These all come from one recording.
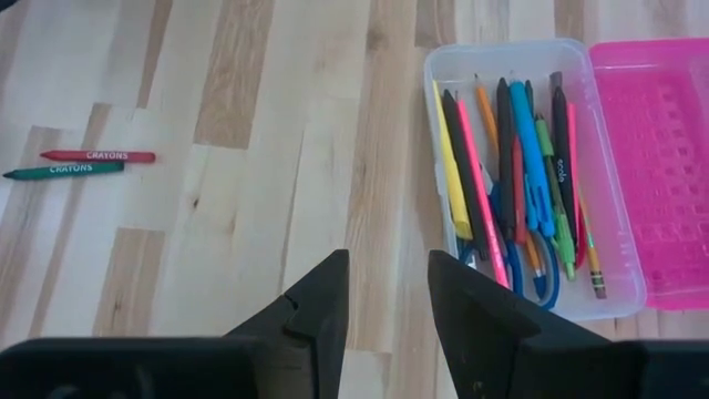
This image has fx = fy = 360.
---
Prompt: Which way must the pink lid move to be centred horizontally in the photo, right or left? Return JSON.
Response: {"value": "left"}

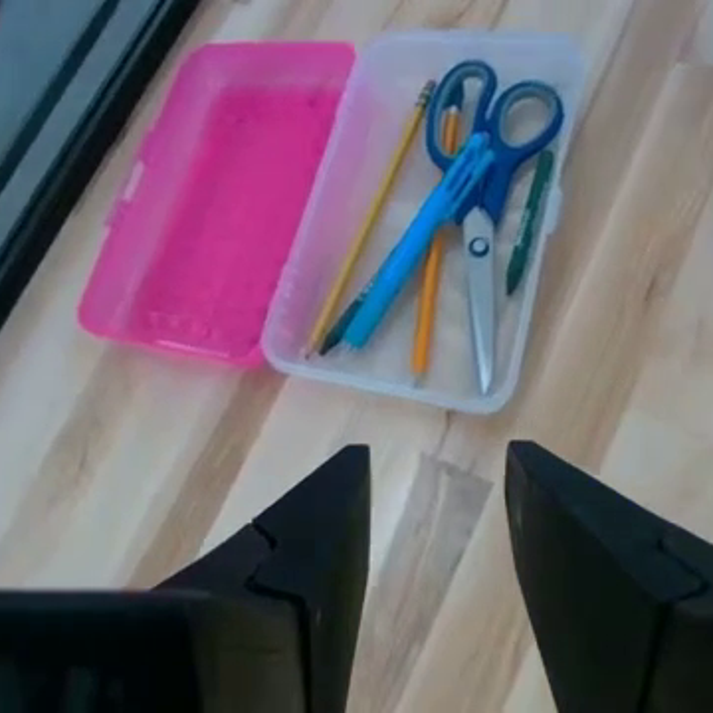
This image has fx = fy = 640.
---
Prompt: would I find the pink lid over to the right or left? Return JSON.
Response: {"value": "left"}

